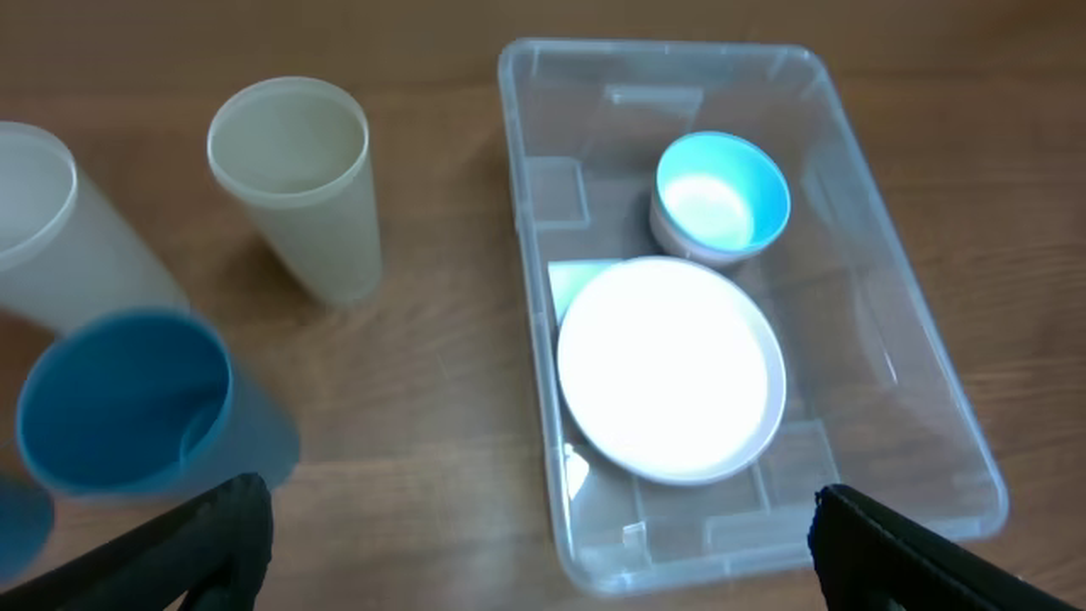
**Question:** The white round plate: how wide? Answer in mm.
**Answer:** 187 mm

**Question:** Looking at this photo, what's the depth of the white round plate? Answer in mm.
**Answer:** 458 mm

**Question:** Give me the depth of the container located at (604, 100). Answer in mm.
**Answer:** 473 mm

